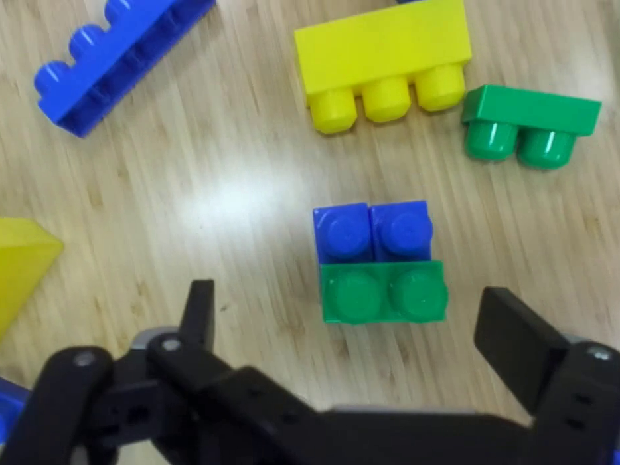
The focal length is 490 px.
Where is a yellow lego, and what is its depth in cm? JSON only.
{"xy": [382, 50], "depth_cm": 27.8}
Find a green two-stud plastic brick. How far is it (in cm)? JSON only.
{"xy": [538, 120], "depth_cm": 27.2}
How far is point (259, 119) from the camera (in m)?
0.32
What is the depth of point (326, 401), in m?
0.33
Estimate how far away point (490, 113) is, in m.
0.27
